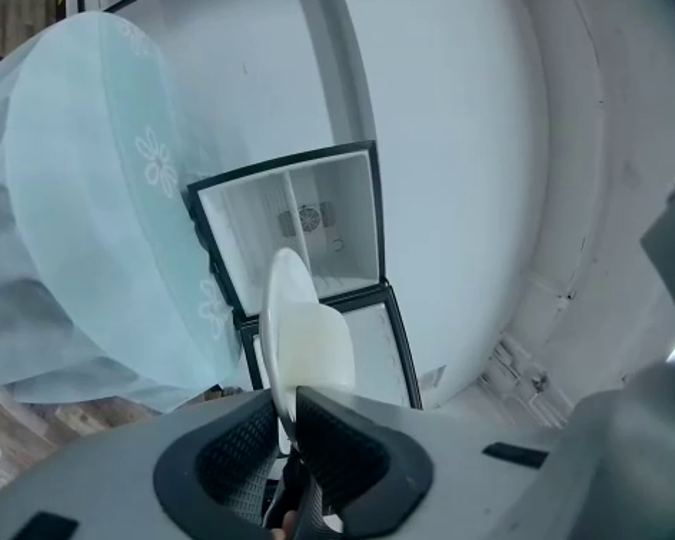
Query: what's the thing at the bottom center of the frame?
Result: black gripper jaws
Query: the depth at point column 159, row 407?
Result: Approximately 27.8 cm.
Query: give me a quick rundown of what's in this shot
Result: A black two-jaw gripper is holding a white, rounded dish-like item over an open box with a dark rim and a pale interior. A pale blue-green cloth with white flower outlines covers a rounded surface on the left. There are white surfaces behind the box and some wood-look flooring at the left edges.
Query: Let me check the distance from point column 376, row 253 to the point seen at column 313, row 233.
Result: About 24.5 cm.
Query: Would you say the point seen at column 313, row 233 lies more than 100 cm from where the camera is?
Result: no
